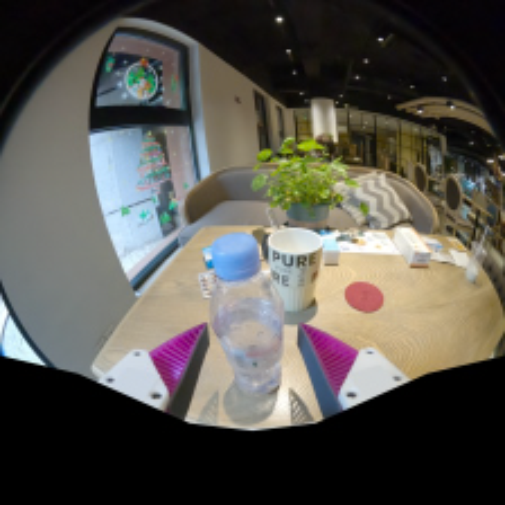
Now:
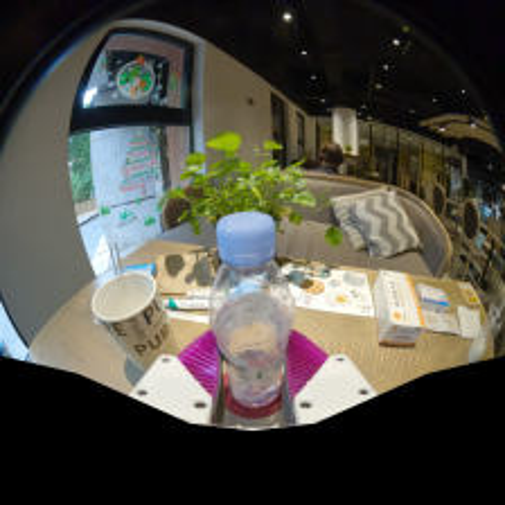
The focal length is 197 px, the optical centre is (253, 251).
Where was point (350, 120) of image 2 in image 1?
[329, 109]
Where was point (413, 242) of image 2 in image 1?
[405, 215]
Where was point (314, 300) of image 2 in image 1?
[363, 249]
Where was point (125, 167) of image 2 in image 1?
[140, 167]
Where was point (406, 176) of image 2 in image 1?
[386, 158]
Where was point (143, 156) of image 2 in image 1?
[154, 156]
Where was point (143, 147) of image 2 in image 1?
[153, 147]
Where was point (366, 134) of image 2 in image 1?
[343, 121]
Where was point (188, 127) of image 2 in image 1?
[188, 127]
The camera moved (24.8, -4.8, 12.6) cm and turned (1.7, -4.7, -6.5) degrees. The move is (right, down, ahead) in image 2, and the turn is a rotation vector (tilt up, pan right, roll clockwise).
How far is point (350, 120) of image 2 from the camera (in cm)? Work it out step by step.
In image 1: (329, 109)
Lens distortion: too large to triangulate
Estimated depth ~ 353.0 cm
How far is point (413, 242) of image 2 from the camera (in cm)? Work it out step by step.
In image 1: (405, 215)
Lens distortion: too large to triangulate
Estimated depth ~ 86.9 cm
